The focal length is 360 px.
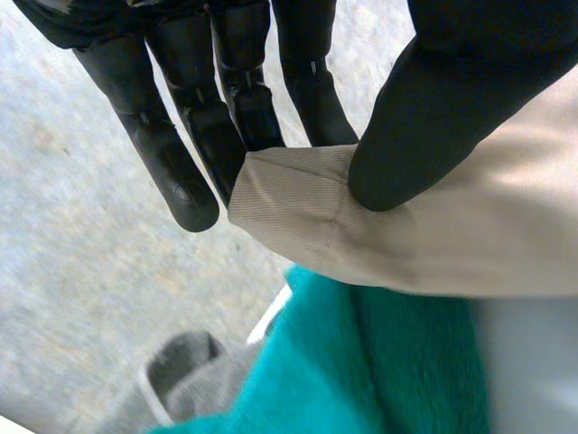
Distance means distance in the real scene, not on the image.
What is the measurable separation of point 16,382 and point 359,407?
527mm

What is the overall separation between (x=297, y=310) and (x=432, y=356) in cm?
7.0

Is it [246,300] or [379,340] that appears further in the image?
[246,300]

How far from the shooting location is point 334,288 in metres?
0.199

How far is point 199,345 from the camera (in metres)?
0.380

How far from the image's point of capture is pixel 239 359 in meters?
0.254

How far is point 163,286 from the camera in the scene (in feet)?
1.727

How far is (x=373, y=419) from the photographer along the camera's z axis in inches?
6.14

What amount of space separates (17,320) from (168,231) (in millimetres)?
228

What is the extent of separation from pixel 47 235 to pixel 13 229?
0.041m

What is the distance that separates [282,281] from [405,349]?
1.352 ft

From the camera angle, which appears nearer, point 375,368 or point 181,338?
point 375,368

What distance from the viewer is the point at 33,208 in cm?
47.9

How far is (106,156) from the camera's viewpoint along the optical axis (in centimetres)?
50.4

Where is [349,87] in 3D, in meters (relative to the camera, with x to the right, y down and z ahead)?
(0.102, -0.229, 0.611)

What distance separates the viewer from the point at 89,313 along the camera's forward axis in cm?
49.9

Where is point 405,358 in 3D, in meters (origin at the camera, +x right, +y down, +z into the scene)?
(0.056, 0.067, 0.170)

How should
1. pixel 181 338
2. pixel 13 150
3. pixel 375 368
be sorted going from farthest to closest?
1. pixel 13 150
2. pixel 181 338
3. pixel 375 368

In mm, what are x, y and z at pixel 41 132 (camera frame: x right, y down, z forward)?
(-341, -120, 482)

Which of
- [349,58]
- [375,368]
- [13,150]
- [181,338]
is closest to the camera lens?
[375,368]

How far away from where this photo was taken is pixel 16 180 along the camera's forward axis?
474mm

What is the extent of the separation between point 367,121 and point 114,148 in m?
0.412
